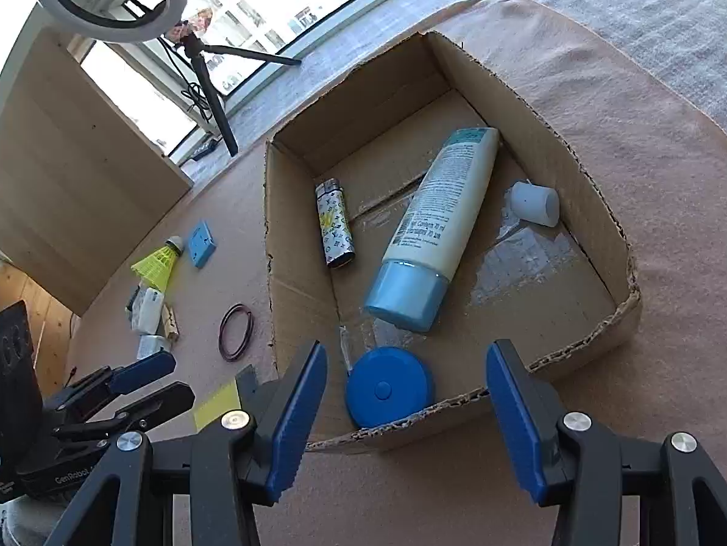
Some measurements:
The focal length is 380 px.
If you reflected this image in a mirror held along its side edge, would the reflection show the patterned silver lighter to the left or right of the small white cylinder at <532, 203>? Return JSON.
=> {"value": "right"}
After the patterned silver lighter and the small white cylinder at <532, 203> trade places, the patterned silver lighter ends up on which side of where it started in the image, left or right? Return JSON.
=> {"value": "right"}
If the camera pans steadily, which direction, right or left, keeps the cardboard box at <560, 296> in view the longest? Return JSON.
=> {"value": "right"}
Viewed in portrait after a clockwise quarter-turn, does the cardboard box at <560, 296> lie toward the top or bottom? Return JSON.
=> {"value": "bottom"}
